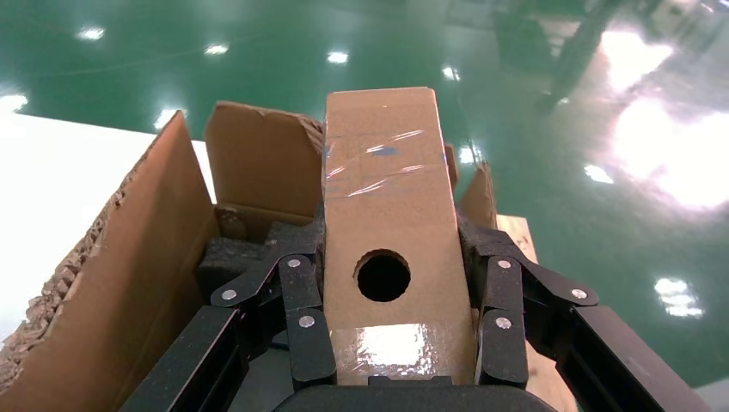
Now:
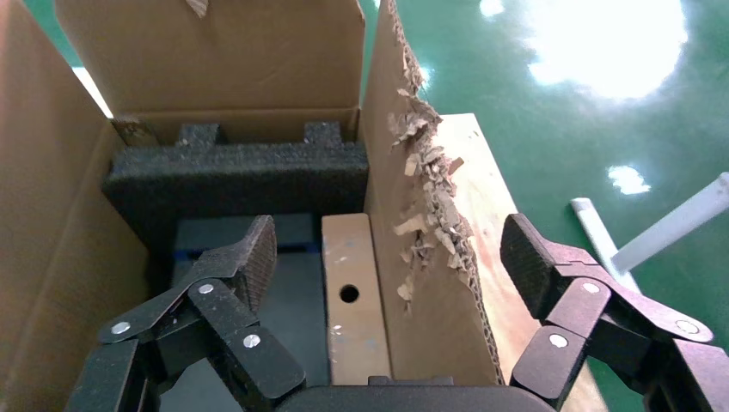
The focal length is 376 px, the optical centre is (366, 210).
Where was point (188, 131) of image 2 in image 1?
[278, 232]
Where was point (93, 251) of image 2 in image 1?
[173, 328]
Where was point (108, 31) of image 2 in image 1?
[239, 149]
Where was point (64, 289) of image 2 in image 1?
[146, 366]
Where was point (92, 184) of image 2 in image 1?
[188, 266]
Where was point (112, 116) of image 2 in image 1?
[216, 203]
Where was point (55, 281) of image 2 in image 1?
[142, 360]
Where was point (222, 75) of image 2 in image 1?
[318, 193]
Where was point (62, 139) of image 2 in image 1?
[179, 231]
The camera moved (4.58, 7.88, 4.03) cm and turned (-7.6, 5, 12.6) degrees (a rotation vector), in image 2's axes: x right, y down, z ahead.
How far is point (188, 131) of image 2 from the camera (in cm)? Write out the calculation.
Match in image 1: (278, 232)
Lens distortion: small
With the camera's turn undone = (278, 232) rotated by (7.6, -5, -12.6) degrees = (245, 205)
Shift in y = 205 − 131 = 74 px
Pixels from centre = 205 − 210 = -5 px
Depth = (focal length × move down − pixels from centre × move ahead) ÷ shift = (376 × 7.88 − (-5) × 4.03) ÷ 74 = (2962.88 − (-20.15)) ÷ 74 = 2983.03 ÷ 74 = 40.3 cm
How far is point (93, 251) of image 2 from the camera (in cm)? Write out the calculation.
Match in image 1: (173, 328)
Lens distortion: small
With the camera's turn undone = (173, 328) rotated by (7.6, -5, -12.6) degrees = (164, 322)
Shift in x = 164 − 93 = 71 px
Pixels from centre = 164 − 366 = -202 px
Depth = (focal length × move right − pixels from centre × move ahead) ÷ shift = (376 × 4.58 − (-202) × 4.03) ÷ 71 = (1722.08 − (-814.06)) ÷ 71 = 2536.14 ÷ 71 = 35.7 cm
